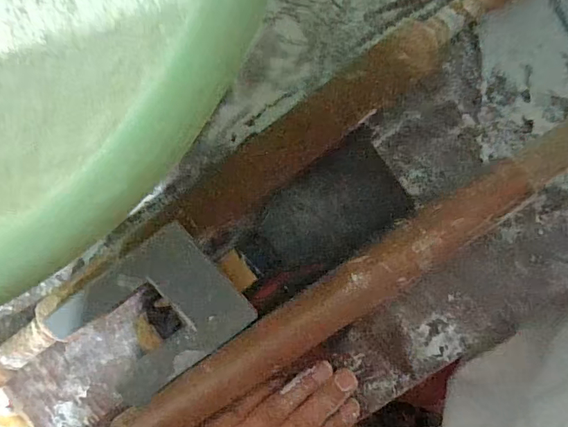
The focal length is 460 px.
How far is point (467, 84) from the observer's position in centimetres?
30.7

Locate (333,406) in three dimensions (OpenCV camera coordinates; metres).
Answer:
(0.033, 0.129, 0.293)

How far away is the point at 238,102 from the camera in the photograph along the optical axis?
31.2 cm

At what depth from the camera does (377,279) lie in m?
0.262

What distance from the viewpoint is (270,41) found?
30.7cm

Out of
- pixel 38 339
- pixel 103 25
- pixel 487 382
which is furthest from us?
pixel 487 382

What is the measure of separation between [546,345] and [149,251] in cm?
29.2

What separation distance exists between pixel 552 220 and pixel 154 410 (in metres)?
0.293

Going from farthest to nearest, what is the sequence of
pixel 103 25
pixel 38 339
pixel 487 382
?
pixel 487 382 > pixel 38 339 > pixel 103 25

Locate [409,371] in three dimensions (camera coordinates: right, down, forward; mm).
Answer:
(89, 112, 309)

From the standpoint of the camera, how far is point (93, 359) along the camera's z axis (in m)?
0.315

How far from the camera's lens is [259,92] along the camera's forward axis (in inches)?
12.24

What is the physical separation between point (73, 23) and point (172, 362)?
0.661 ft

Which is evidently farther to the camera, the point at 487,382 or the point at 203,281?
the point at 487,382

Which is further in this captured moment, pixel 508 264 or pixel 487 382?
pixel 487 382

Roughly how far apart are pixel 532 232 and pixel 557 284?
42 mm

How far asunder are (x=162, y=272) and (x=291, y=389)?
113 millimetres

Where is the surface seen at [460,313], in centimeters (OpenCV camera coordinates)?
(12.4, 7.0, 30.8)

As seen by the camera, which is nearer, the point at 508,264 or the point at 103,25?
the point at 103,25

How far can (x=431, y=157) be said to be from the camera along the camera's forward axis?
1.004ft

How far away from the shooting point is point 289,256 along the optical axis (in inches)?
11.74

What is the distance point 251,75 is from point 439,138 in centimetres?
13.2

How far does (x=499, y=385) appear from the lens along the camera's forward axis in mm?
338
